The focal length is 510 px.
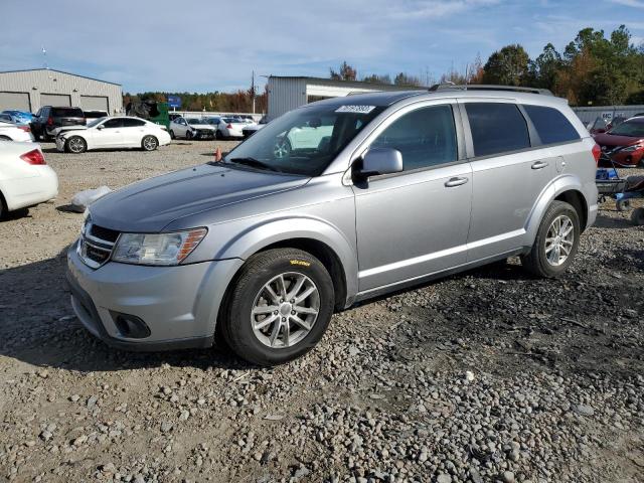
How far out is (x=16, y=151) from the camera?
7.34 m

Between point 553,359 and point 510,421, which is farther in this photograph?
point 553,359

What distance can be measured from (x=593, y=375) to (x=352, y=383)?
157 cm

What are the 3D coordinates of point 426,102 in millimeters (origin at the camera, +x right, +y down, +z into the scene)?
(837, -1120, 4137)

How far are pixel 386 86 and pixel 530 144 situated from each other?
130 ft

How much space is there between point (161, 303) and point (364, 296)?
1.49 meters

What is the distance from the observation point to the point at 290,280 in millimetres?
3391

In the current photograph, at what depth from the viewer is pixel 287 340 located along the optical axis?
135 inches

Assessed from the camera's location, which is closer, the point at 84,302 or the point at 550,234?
the point at 84,302

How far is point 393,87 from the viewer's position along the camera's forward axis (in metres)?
41.3

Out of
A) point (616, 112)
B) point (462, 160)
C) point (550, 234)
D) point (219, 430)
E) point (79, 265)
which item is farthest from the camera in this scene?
point (616, 112)

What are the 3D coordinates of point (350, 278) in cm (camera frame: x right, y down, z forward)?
(20, 26, 365)

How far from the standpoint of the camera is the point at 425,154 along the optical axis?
4062 millimetres

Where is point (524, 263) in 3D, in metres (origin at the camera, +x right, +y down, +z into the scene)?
(1.99, 0.21, 5.05)

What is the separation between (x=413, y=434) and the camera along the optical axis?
273 cm

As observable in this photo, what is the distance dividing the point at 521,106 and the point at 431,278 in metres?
2.00

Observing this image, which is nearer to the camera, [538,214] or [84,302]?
[84,302]

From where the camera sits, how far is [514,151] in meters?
4.61

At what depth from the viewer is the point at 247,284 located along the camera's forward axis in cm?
315

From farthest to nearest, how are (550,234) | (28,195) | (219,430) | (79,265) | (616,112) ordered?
(616,112) → (28,195) → (550,234) → (79,265) → (219,430)

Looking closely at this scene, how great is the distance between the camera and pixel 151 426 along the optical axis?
2.84 m

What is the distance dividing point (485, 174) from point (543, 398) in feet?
6.36

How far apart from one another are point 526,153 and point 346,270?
224 cm
